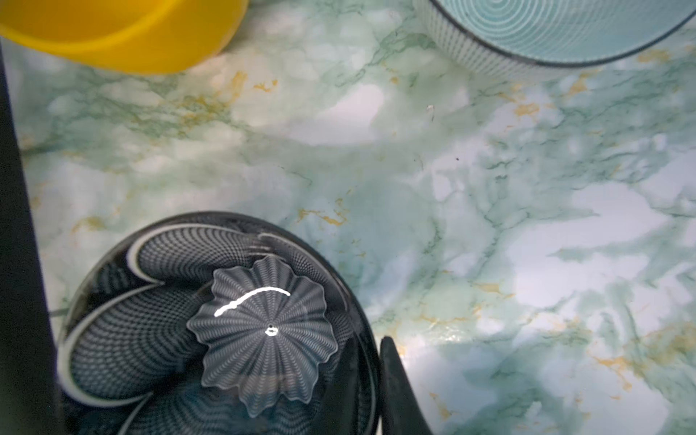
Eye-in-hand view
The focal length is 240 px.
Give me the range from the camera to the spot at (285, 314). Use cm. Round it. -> 12
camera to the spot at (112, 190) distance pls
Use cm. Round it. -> 14
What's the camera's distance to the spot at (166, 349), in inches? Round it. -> 4
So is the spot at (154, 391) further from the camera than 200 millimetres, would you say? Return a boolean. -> False
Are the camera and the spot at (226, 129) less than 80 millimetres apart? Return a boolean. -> False
